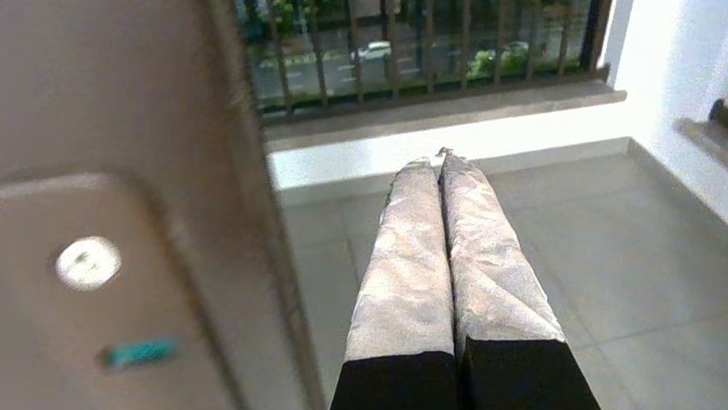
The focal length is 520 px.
At what distance from the camera does the surface at (x=317, y=190) appear? Reply in plain English.
=> 185 centimetres from the camera.
At what distance from the camera does the surface at (x=399, y=60) appear? Reply in plain English.
=> Somewhere near 192 centimetres.
Where along the depth axis is the surface at (x=695, y=88), counting from the camera? Reply in plain English.
=> The surface at (x=695, y=88) sits about 170 centimetres away.
Judging from the image, how far is the surface at (x=432, y=75) from the surface at (x=544, y=107)? Reply in plain English.
=> Close to 44 centimetres.
Estimate the distance from the camera to the surface at (x=301, y=250). Reply in plain English.
=> I'd say 162 centimetres.
Measure how far the surface at (x=301, y=250) and the surface at (x=399, y=60) are from each other. Reply in plain English.
=> Roughly 81 centimetres.
Is the surface at (x=667, y=134) nearer than 100 centimetres to the camera or not?
=> no
